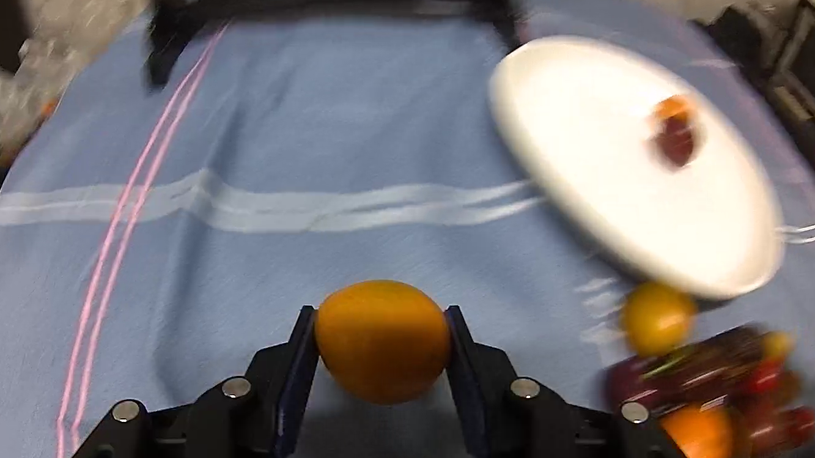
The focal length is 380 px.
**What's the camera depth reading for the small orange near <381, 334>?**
3.8 inches

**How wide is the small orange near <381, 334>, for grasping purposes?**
1.4 inches

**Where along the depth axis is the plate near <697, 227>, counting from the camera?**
7.7 inches

